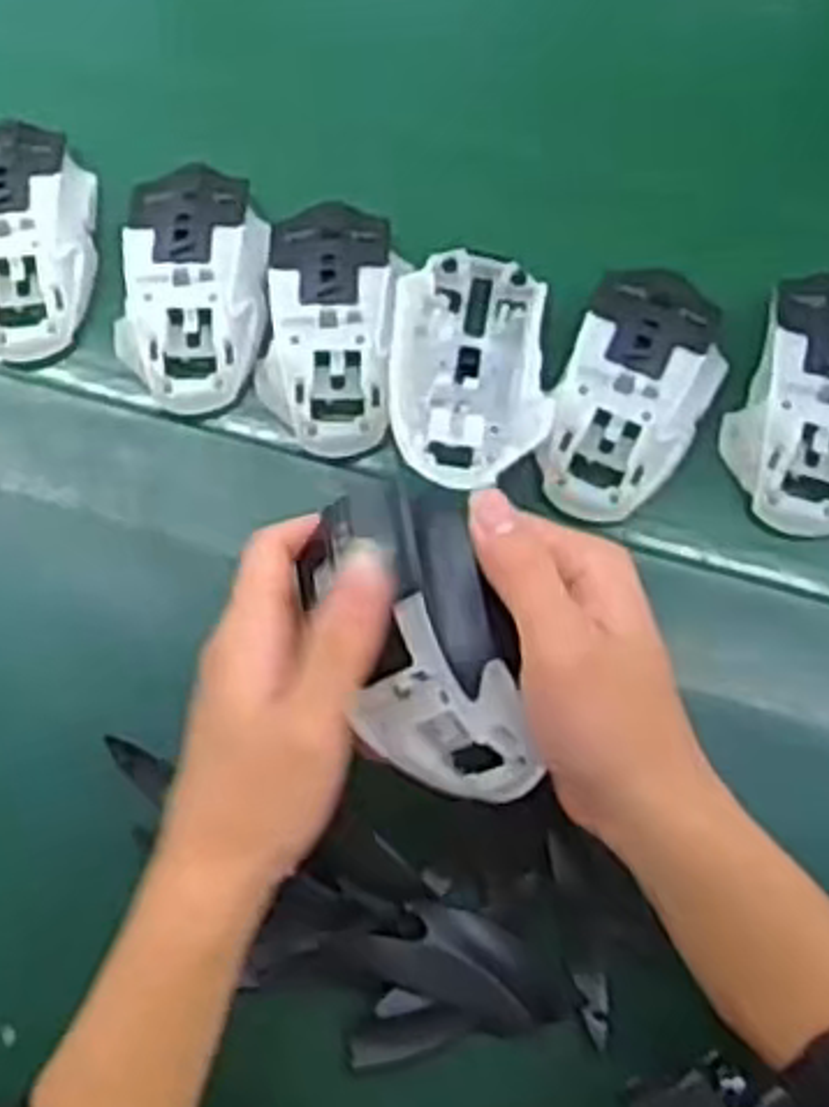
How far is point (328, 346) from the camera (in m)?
0.566
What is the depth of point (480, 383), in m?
0.551
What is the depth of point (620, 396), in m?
0.551
